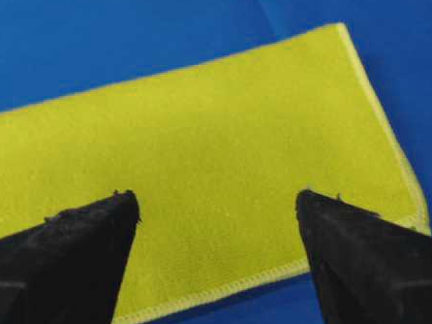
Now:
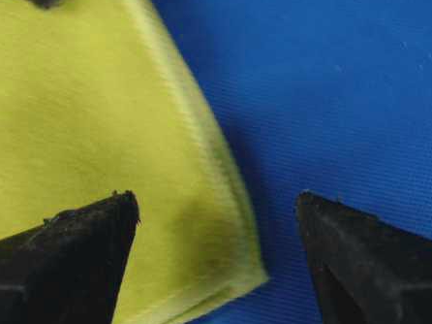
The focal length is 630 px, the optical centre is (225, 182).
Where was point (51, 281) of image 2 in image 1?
on the gripper
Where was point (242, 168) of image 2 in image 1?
[417, 178]
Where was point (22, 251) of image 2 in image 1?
on the gripper
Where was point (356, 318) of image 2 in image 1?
on the gripper
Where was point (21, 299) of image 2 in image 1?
on the gripper
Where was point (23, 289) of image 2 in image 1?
on the gripper
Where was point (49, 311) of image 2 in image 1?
on the gripper
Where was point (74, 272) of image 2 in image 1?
on the gripper
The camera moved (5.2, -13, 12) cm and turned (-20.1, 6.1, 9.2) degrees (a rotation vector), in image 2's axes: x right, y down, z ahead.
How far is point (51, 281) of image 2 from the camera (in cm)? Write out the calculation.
In image 1: it moves with the camera, so can't triangulate
Depth by eye ≈ 9.6 cm
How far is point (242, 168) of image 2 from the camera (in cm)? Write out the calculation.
In image 1: (417, 178)
Lens distortion: small
Without the rotation = (417, 178) rotated by (20.1, -6.1, -9.2) degrees = (335, -77)
Shift in y = -77 − 168 = -245 px
Pixels from centre = -77 − 182 = -259 px
Depth = (focal length × move down − pixels from centre × move ahead) / shift = (630 × (-13) − (-259) × 12) / (-245) = (-8190 − (-3108)) / (-245) = -5082 / (-245) = 20.7 cm
